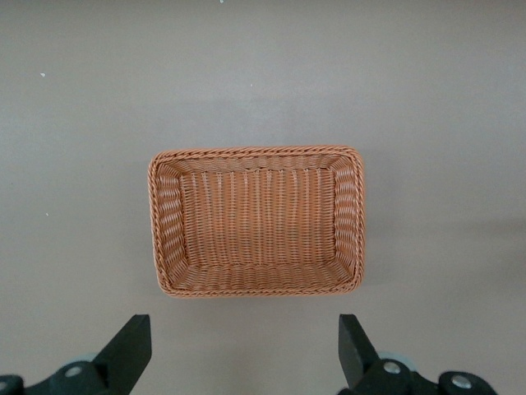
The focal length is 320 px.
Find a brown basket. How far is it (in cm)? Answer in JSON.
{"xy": [251, 220], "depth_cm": 57.2}
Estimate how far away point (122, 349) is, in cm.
12.1
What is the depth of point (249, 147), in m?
0.49
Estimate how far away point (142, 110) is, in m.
0.55
